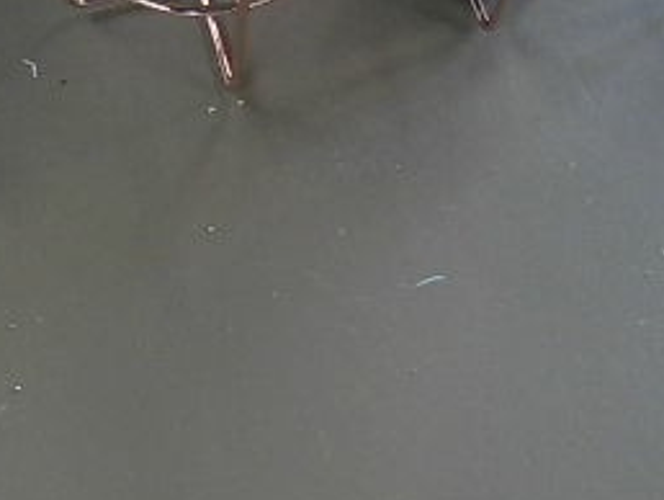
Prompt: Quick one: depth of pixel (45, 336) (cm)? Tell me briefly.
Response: The z-distance from the camera to pixel (45, 336) is 36.2 cm.

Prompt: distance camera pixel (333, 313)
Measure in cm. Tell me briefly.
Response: The camera is separated from pixel (333, 313) by 37.4 cm.

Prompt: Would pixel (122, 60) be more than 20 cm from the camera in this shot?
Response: yes

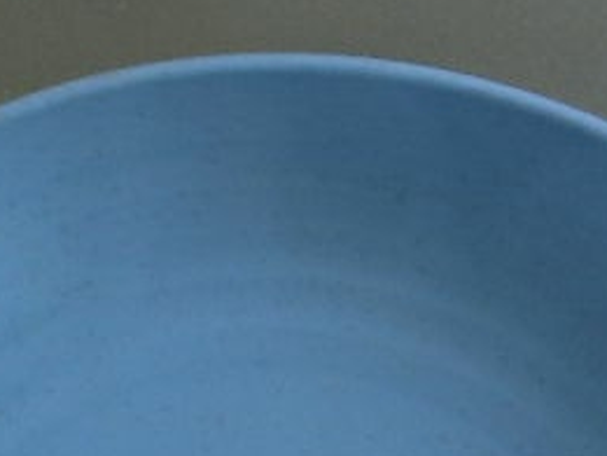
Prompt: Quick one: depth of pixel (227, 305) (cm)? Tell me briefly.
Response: The z-distance from the camera to pixel (227, 305) is 18.9 cm.

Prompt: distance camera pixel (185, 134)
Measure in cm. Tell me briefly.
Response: The camera is separated from pixel (185, 134) by 17.4 cm.

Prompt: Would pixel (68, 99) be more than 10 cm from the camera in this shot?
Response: yes

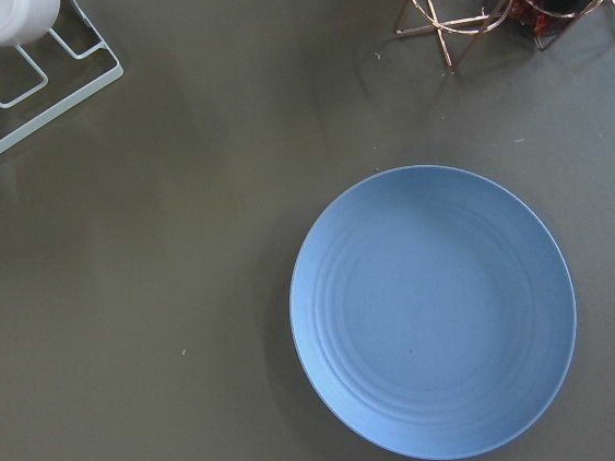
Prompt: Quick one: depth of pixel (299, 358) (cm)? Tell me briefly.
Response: The z-distance from the camera to pixel (299, 358) is 38.1 cm.

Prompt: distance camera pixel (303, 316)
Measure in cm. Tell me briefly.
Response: The camera is separated from pixel (303, 316) by 39.5 cm.

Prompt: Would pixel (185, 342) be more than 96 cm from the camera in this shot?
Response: no

